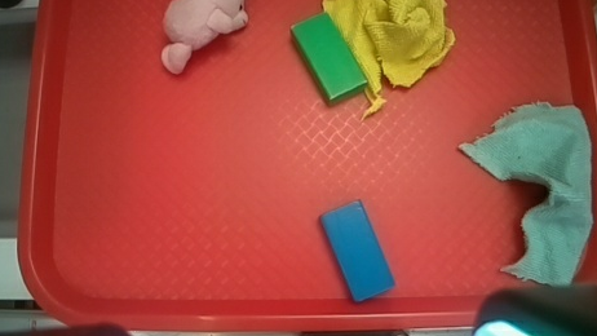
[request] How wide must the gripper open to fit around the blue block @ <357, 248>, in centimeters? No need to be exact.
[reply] 3 cm
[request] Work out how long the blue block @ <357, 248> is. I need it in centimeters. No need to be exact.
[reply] 6 cm
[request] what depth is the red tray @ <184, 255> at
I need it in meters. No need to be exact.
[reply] 0.28 m
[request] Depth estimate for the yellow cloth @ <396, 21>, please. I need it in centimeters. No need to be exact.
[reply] 26 cm
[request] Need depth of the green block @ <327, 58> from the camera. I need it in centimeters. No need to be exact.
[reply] 29 cm
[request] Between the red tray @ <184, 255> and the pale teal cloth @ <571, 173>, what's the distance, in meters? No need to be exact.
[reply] 0.26 m
